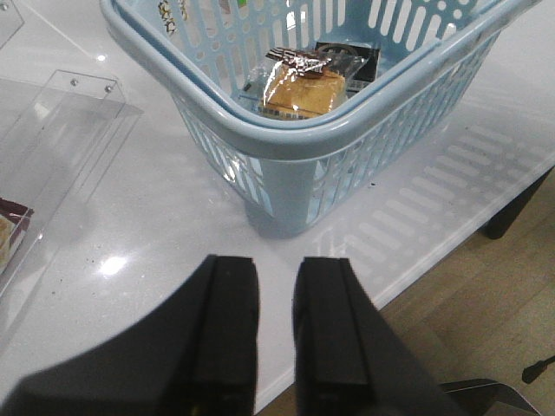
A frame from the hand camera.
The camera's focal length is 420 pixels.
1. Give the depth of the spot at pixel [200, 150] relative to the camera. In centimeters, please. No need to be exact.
Approximately 44 centimeters.
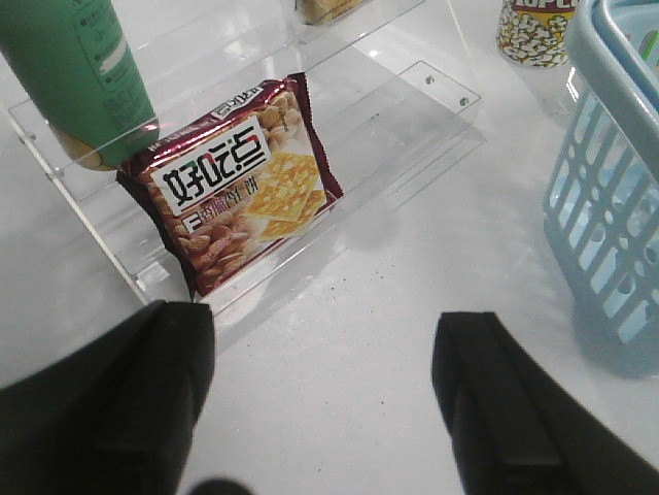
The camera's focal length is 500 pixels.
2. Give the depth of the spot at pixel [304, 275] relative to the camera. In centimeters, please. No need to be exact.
Approximately 41 centimeters.
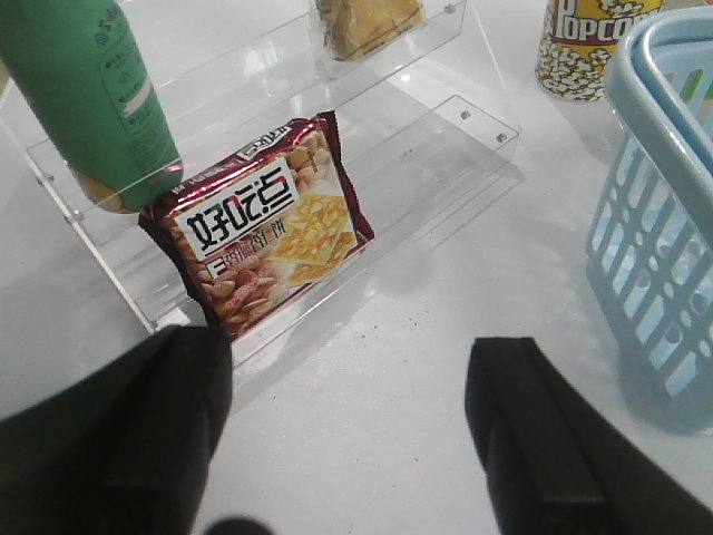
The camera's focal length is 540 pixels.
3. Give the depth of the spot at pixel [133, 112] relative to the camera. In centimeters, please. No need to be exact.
Approximately 31 centimeters.
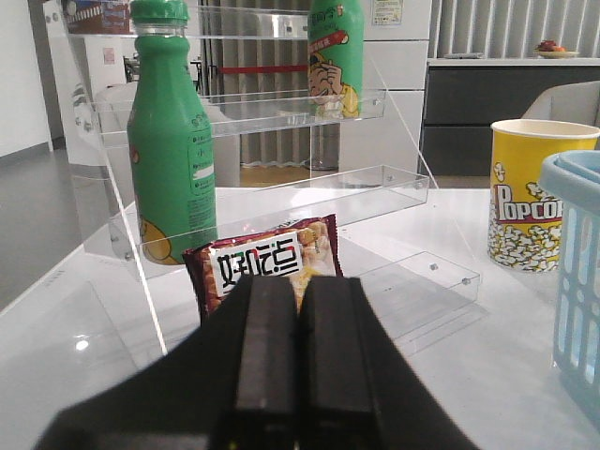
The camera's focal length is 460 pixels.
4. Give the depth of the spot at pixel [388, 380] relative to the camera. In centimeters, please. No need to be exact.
Approximately 8 centimeters.
